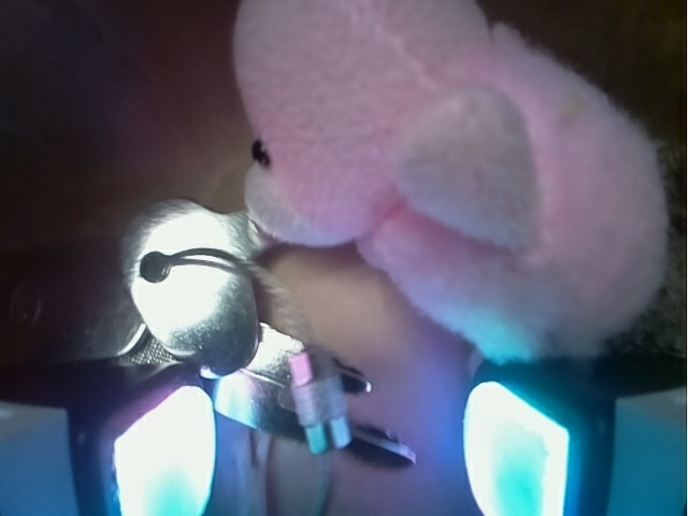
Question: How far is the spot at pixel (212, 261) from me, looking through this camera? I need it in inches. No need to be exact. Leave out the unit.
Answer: 3

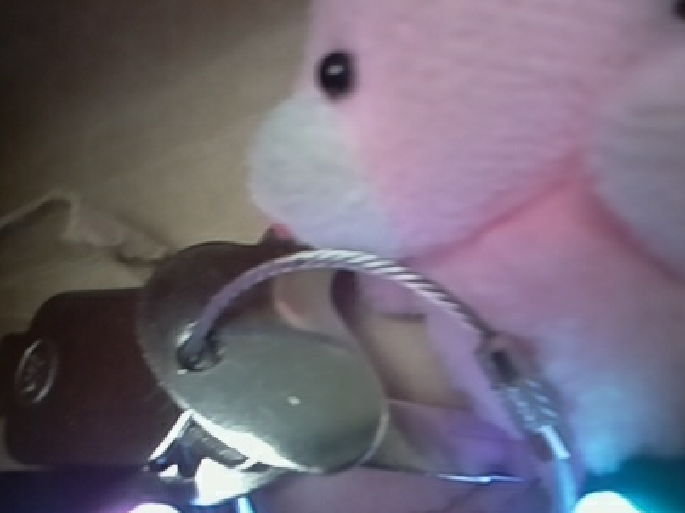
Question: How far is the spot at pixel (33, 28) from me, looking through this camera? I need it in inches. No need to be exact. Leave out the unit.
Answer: 3

